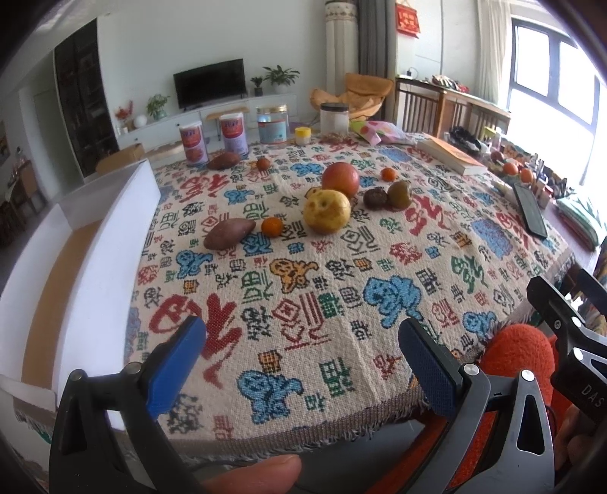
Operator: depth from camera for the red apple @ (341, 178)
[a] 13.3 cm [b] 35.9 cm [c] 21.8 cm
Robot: b
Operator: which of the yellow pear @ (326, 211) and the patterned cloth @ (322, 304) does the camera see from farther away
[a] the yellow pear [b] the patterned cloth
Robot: a
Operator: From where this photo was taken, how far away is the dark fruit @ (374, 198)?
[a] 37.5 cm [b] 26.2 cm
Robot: a
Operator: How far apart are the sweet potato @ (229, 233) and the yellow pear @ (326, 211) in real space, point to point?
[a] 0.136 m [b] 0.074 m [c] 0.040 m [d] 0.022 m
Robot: a
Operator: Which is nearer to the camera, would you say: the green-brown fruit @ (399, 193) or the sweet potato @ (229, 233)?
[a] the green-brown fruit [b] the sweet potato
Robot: b
